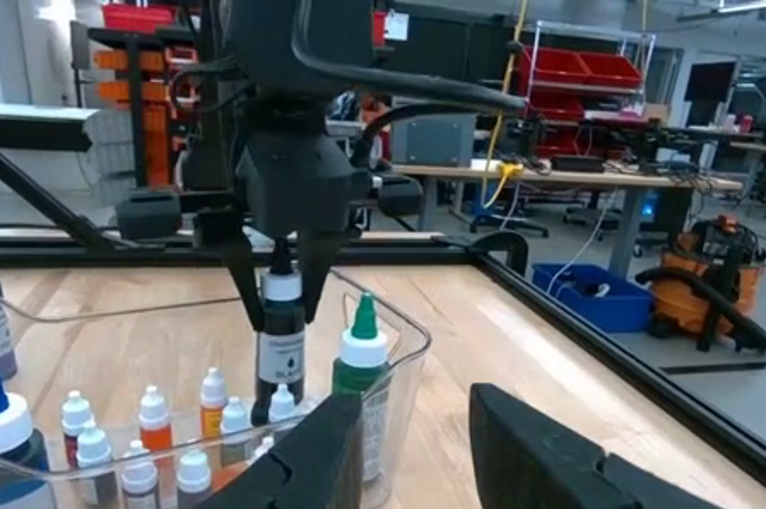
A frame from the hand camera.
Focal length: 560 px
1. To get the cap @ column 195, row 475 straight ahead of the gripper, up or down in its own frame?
down
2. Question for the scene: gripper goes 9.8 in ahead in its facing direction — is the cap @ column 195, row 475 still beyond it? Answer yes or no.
no
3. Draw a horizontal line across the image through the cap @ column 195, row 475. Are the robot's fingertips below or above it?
above
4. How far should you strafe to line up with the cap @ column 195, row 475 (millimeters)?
left by 87
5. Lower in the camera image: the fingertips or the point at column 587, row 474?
the point at column 587, row 474
